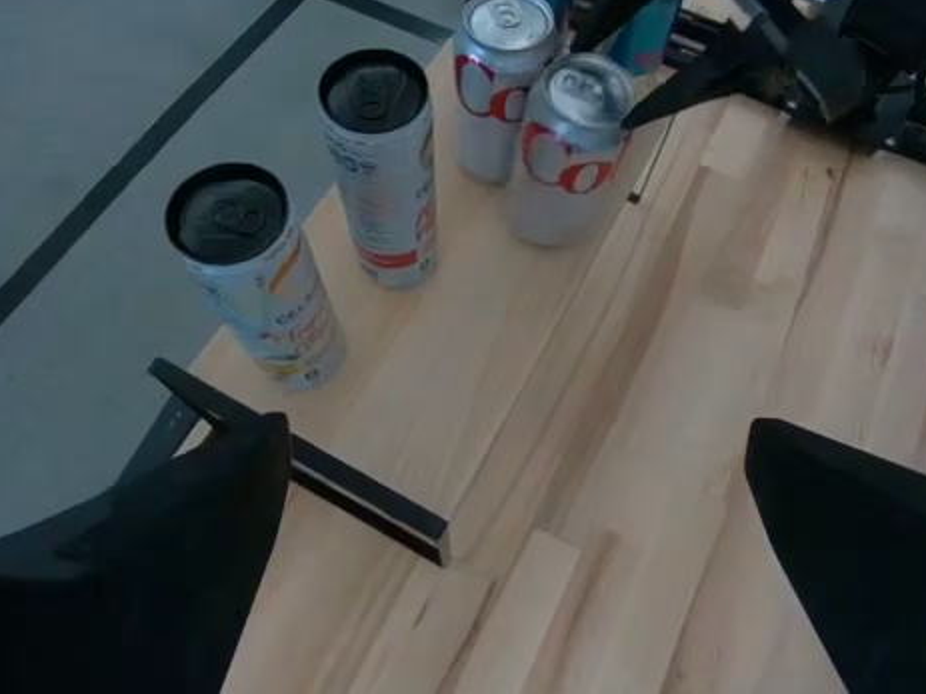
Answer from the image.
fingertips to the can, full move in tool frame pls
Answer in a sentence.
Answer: The move that takes the tool tip to the can, in its own frame, is 43 mm to the right, 34 mm up and 291 mm forward.
